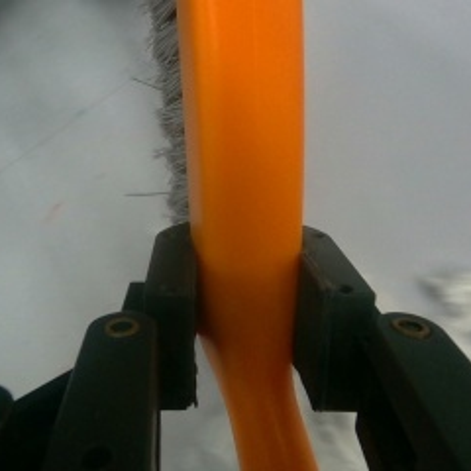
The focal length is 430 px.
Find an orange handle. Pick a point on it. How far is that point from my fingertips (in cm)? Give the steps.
Where the fingertips would meet: pixel (234, 268), depth ≈ 11.2 cm
Orange handle: pixel (240, 34), depth ≈ 7.7 cm
Forward = object depth − fingertip depth = 7.7 − 11.2 = -3.5 cm
Right of the fingertips ≈ -0.2 cm
Down from the fingertips ≈ -4.5 cm
Straight-line distance = √(forward² + right² + down²) = √((-3.5)² + (-0.2)² + (-4.5)²) = 5.7 cm
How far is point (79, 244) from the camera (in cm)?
21.3
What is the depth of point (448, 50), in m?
0.187
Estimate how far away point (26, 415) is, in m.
0.064
